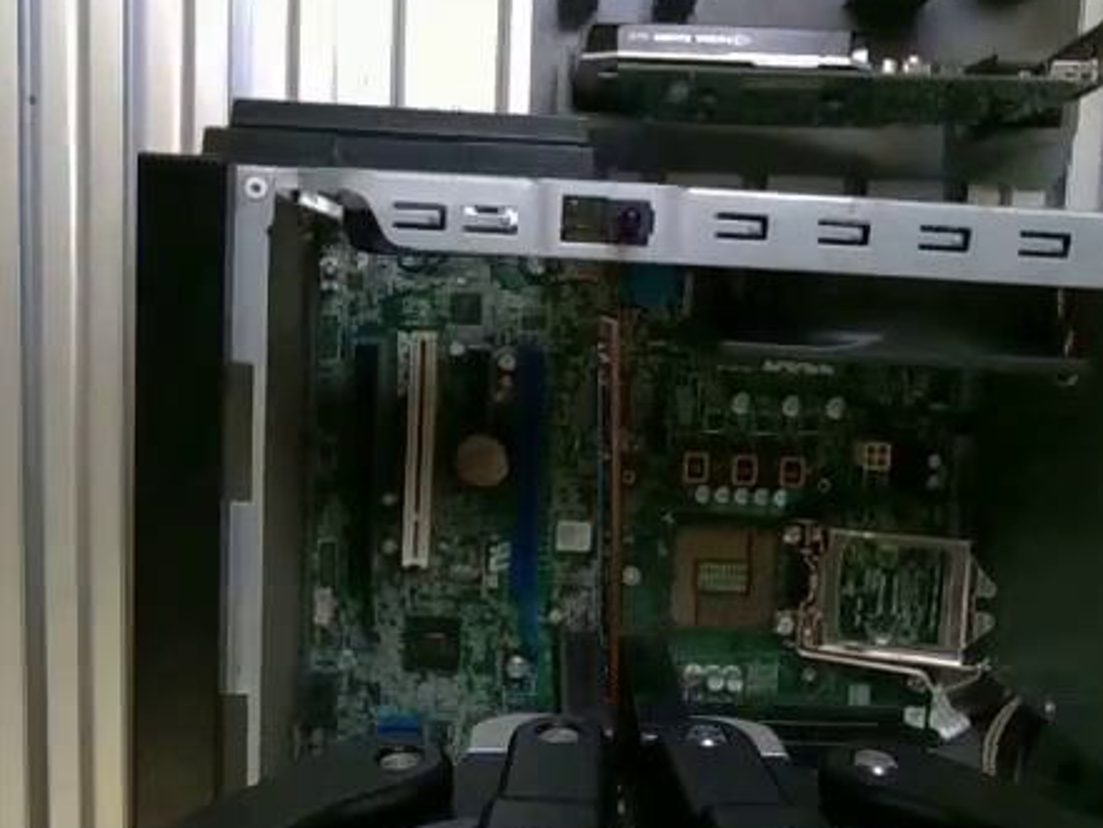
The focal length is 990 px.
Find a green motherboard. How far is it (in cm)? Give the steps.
Position in the image: (551, 459)
Edge pixels: (312, 496), (964, 520)
Size in the image = √((964 - 312)² + (520 - 496)²) = 652 px
Physical size ≈ 25.0 cm
Depth = focal length · physical size / size in the image = 990 · 25.0 / 652 = 38.0 cm
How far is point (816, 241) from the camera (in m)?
0.21
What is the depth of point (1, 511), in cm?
38.7
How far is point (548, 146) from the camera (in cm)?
24.0
